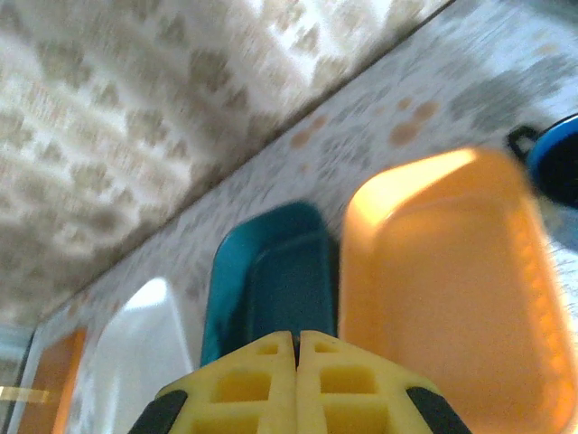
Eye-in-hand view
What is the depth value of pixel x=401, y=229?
0.393 meters
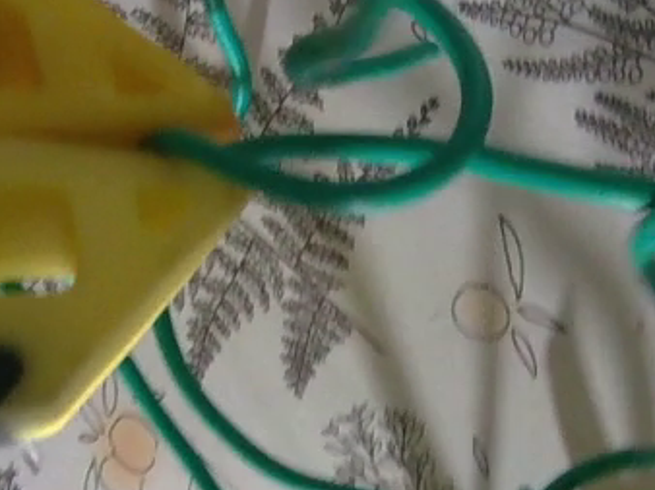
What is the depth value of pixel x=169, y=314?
0.127 meters
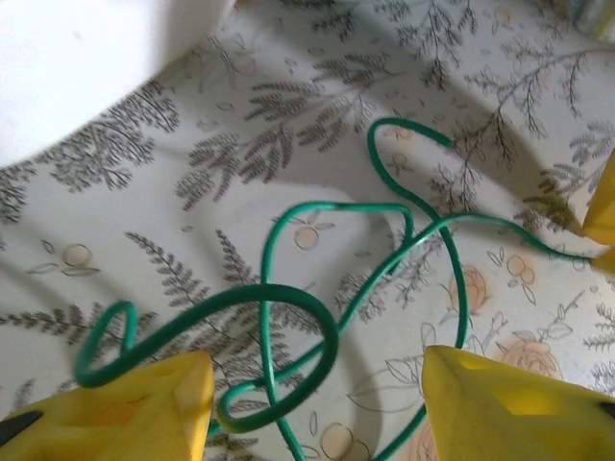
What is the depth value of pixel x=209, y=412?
0.087 meters
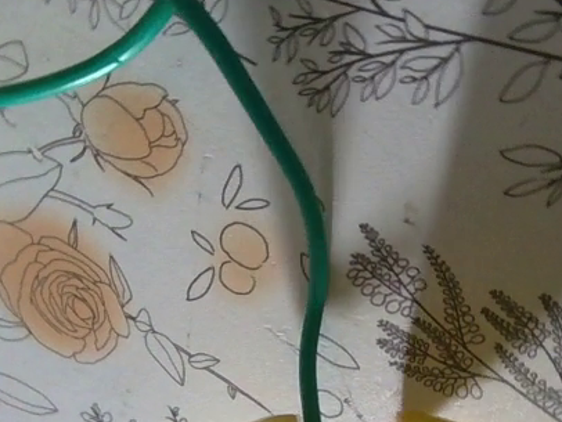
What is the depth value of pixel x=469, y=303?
0.080 meters
